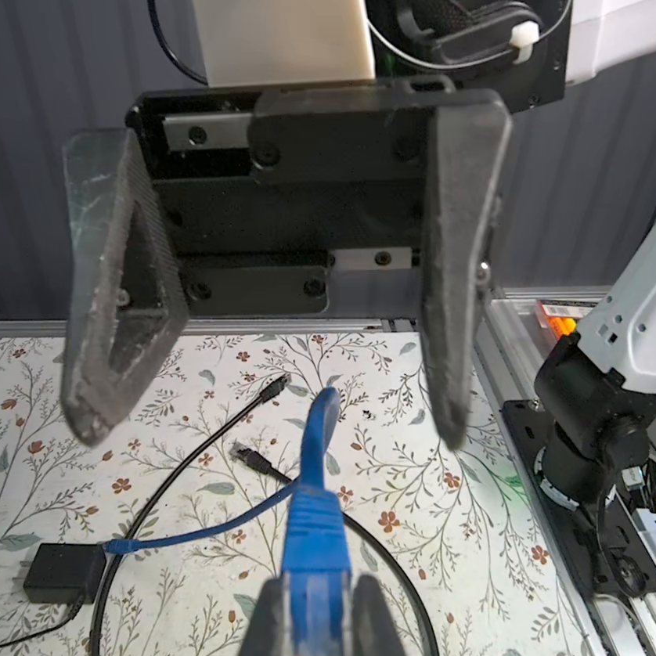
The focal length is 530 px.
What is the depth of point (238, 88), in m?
0.160
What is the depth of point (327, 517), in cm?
10.7
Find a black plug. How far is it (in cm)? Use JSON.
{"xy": [63, 578], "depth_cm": 40.1}
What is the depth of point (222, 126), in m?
0.159
